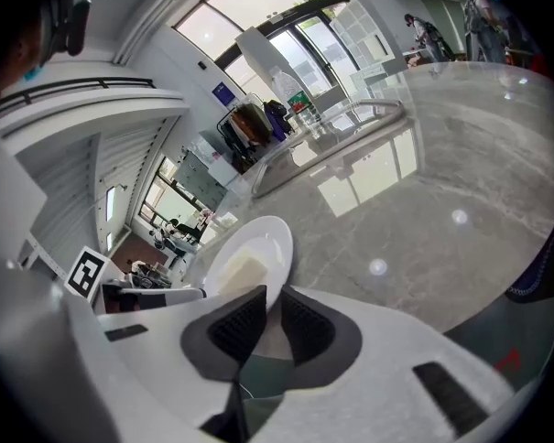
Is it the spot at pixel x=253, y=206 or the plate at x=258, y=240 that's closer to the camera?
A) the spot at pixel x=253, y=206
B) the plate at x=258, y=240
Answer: B
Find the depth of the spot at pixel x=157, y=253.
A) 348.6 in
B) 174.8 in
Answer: B
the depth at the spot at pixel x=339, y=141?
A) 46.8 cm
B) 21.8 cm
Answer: B
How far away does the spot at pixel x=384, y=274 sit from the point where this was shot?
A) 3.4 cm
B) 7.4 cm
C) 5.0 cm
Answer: B
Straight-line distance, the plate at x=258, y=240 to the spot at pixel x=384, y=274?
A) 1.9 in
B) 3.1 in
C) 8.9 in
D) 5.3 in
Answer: D
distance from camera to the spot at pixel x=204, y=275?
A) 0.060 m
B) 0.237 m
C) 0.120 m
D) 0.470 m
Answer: B
